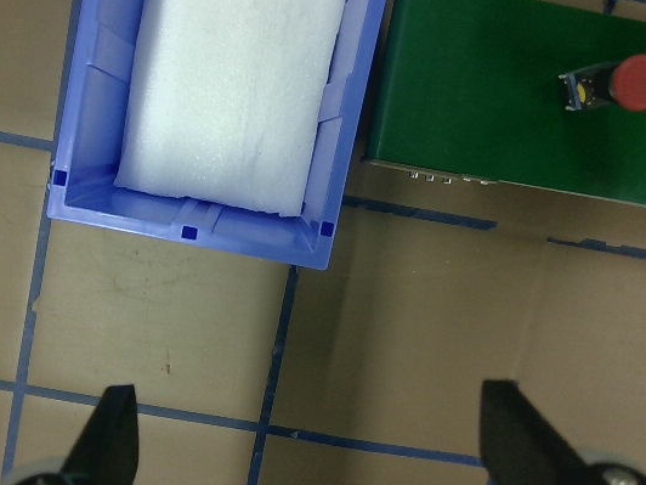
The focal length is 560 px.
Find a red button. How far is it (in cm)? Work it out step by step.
Pixel: (628, 83)
Endpoints: (628, 57), (628, 110)
Apparent size = 110 - 57 = 53 px
Physical size ≈ 3.7 cm
Distance from the camera = focal length × physical size / apparent size = 560 × 3.7 / 53 = 39.1 cm
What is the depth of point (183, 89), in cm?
49.0
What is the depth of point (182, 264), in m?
0.54
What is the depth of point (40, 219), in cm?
53.0
